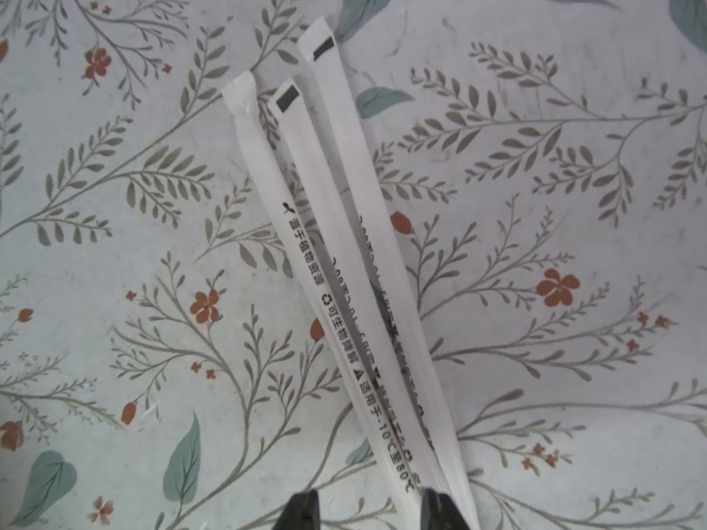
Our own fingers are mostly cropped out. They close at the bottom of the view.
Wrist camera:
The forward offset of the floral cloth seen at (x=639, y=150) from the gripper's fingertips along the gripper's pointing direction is 9 centimetres.
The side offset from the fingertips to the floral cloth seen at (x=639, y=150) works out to 10 centimetres to the right.
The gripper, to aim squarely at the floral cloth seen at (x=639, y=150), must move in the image up.
